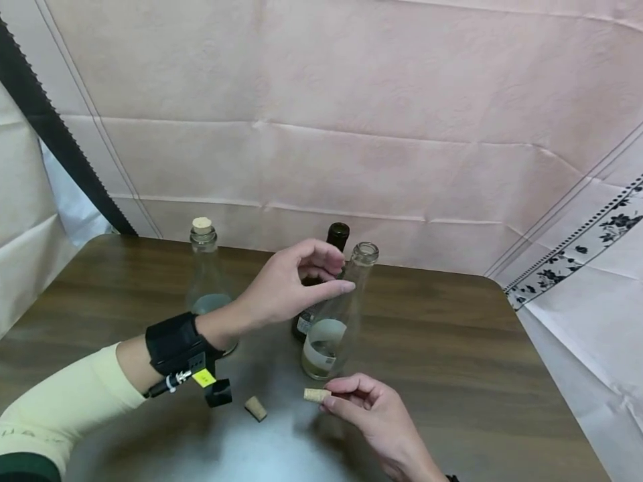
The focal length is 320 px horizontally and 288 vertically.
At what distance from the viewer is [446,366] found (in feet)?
2.023

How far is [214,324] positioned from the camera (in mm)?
327

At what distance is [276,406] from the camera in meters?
0.498

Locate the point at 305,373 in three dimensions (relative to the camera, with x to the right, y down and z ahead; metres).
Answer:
(-0.028, 0.257, 0.556)

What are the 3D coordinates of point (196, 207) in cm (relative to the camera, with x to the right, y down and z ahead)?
(-26.4, -7.8, 65.1)

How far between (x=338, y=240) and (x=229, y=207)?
0.312m

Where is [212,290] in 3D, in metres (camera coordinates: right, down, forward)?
(-0.157, 0.079, 0.449)

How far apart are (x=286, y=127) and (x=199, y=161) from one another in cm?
16.9

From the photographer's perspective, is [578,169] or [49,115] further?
[578,169]

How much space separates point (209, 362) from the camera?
1.098 feet

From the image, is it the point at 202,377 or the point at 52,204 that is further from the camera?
the point at 52,204

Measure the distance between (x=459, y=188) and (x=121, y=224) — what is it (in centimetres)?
72.6

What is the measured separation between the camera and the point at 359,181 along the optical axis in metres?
0.590

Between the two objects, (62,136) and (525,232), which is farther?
(525,232)

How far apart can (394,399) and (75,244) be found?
0.725 meters

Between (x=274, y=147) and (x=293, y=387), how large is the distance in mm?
450

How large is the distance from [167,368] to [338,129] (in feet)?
1.427

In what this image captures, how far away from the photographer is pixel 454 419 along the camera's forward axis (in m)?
0.543

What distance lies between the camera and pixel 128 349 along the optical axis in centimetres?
31.5

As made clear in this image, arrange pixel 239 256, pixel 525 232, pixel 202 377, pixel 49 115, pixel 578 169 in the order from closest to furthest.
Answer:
pixel 202 377 → pixel 49 115 → pixel 578 169 → pixel 525 232 → pixel 239 256

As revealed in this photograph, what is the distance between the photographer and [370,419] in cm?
37.4

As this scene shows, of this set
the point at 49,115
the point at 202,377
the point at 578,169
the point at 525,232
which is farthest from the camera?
the point at 525,232

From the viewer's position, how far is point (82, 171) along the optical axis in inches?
21.30
